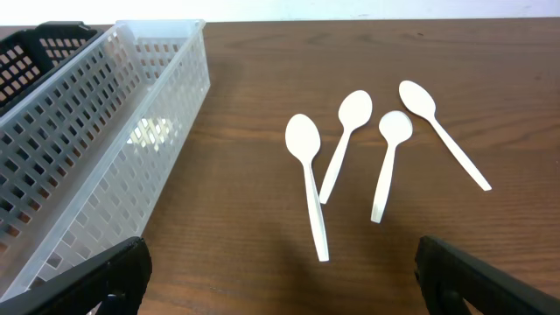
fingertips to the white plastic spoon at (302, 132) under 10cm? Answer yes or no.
no
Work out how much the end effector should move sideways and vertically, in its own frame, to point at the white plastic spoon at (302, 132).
right 2.7cm, then down 4.2cm
